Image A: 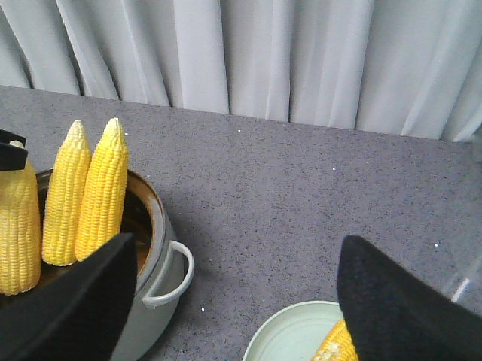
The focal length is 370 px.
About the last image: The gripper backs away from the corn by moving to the right.
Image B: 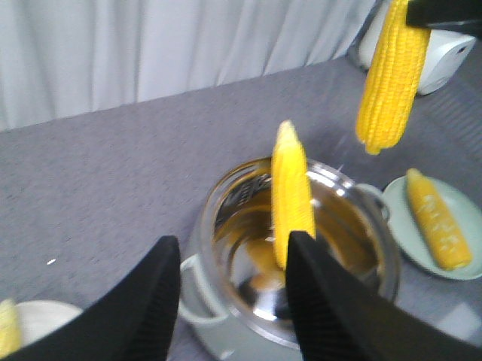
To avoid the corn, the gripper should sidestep left.
